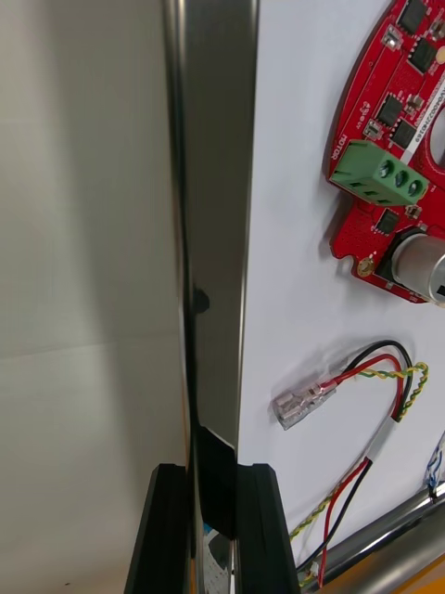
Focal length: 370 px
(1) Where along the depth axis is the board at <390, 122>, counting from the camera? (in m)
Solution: 0.114 m
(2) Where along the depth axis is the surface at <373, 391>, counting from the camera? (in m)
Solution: 0.187 m
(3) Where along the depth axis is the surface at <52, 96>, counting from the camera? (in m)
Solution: 0.083 m
